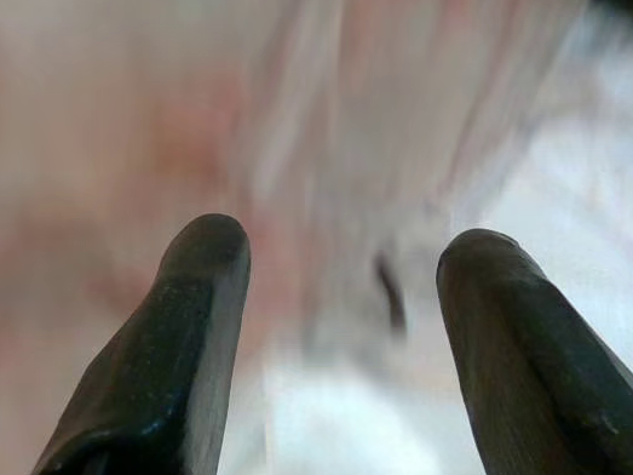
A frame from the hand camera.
<question>What depth would a depth sensor at the camera report for the point at (127, 224)?
(1) 13 cm
(2) 26 cm
(3) 18 cm</question>
<answer>(3)</answer>
<question>What depth would a depth sensor at the camera report for the point at (294, 63)?
(1) 43 cm
(2) 95 cm
(3) 20 cm</question>
<answer>(3)</answer>
<question>What depth would a depth sensor at the camera report for the point at (539, 155)?
(1) 158 cm
(2) 87 cm</question>
<answer>(2)</answer>
<question>What depth would a depth sensor at the camera report for the point at (471, 389)?
(1) 15 cm
(2) 9 cm</question>
<answer>(2)</answer>
